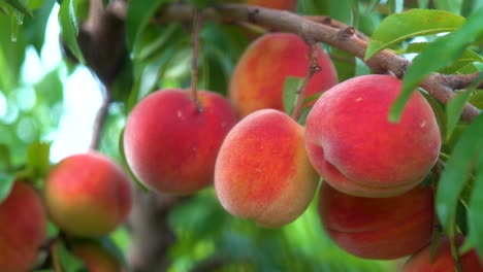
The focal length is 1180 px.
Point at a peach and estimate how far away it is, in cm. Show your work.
Pixel: (372, 138)
Edges: (307, 121), (438, 155)
Apparent size = √((438 - 307)² + (155 - 121)²) = 135 px
Actual size ≈ 7.1 cm
Distance = focal length × actual size / apparent size = 1180 × 7.1 / 135 = 62.1 cm
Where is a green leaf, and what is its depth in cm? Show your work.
Pixel: (411, 27)
Edges: (371, 39), (463, 18)
Apparent size = √((463 - 371)² + (39 - 18)²) = 94 px
Actual size ≈ 5.2 cm
Distance = focal length × actual size / apparent size = 1180 × 5.2 / 94 = 65.3 cm
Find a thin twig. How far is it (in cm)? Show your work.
Pixel: (195, 57)
Edges: (196, 9), (198, 108)
Apparent size = √((198 - 196)² + (108 - 9)²) = 99 px
Actual size ≈ 6.6 cm
Distance = focal length × actual size / apparent size = 1180 × 6.6 / 99 = 78.7 cm
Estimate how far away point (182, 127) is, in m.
0.756
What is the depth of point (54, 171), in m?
0.923
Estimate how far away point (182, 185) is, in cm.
76.5
